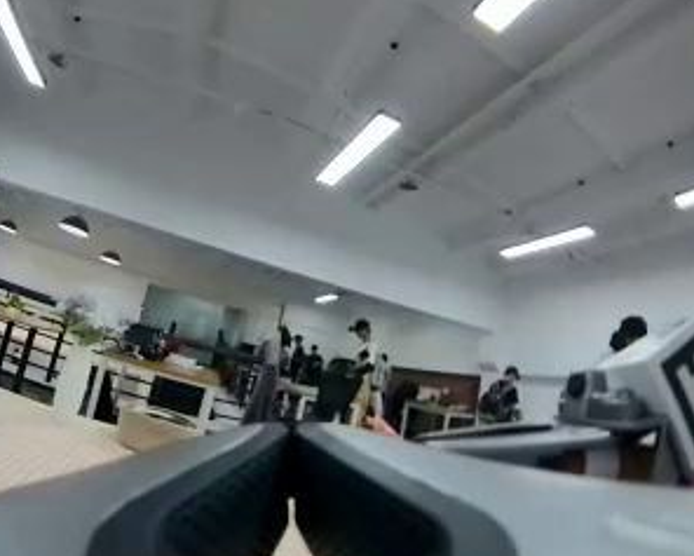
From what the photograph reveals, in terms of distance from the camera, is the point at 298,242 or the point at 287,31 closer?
the point at 287,31

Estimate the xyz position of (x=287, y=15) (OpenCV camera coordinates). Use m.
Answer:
(-0.432, -2.236, 2.518)

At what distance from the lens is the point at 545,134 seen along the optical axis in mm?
3163

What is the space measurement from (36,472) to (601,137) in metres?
4.217

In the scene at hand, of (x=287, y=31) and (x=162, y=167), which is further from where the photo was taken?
(x=162, y=167)

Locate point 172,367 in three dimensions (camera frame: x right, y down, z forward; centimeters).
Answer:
(-144.8, 78.5, 272.6)

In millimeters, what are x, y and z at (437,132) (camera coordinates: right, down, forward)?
(987, -1510, 3576)

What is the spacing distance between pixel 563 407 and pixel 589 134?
3.778 meters

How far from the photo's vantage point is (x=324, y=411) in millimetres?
3039

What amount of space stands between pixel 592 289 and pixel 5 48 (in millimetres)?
8037

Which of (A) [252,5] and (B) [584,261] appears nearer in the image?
(A) [252,5]

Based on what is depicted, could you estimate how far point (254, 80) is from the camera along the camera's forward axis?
10.790 ft

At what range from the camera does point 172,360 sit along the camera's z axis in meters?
2.880

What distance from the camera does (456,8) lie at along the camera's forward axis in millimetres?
2236

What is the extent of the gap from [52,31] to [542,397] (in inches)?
296.62

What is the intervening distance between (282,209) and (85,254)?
11.332 ft

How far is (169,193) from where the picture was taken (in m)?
3.789

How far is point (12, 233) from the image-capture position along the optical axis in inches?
168.21

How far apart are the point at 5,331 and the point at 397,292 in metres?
4.725

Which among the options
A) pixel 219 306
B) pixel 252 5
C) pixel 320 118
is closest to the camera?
pixel 252 5

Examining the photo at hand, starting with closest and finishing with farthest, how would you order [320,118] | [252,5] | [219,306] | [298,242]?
1. [252,5]
2. [320,118]
3. [298,242]
4. [219,306]

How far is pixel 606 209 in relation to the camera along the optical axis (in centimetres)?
395.4

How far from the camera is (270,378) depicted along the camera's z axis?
3671 millimetres
